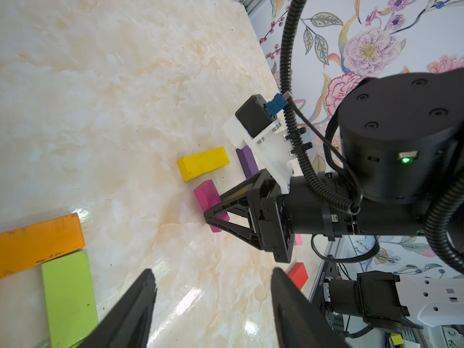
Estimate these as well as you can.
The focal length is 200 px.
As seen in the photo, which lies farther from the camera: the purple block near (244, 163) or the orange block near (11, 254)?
the purple block
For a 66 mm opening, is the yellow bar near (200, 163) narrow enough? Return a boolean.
true
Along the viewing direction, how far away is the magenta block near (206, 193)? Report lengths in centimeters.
approximately 25.1 cm
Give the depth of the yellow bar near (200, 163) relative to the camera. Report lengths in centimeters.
approximately 28.0 cm
